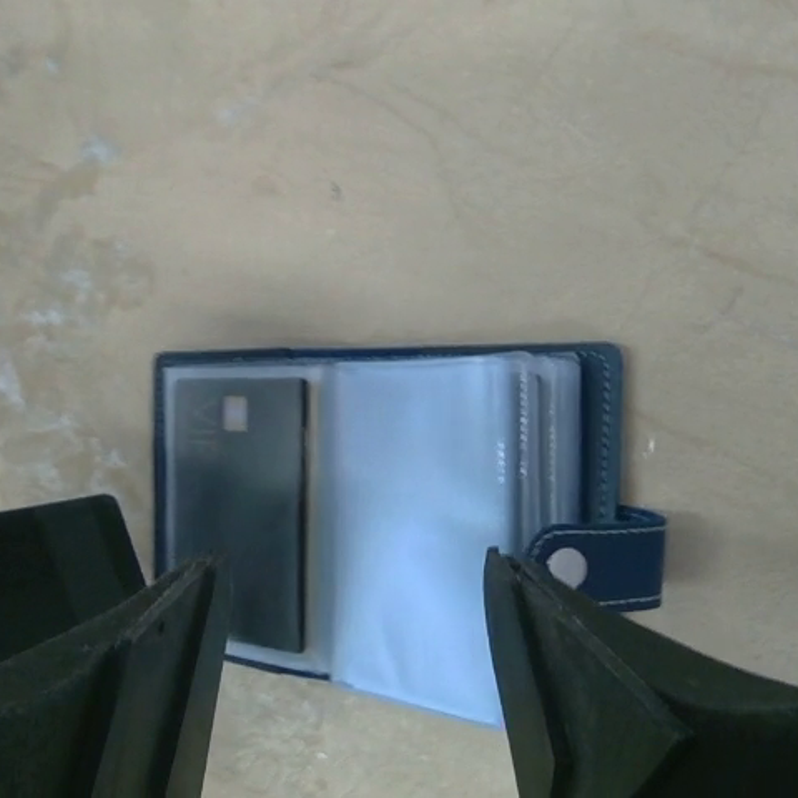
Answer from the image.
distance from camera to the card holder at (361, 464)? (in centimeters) 20.7 cm
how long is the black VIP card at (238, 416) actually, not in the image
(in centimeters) 8.4 cm
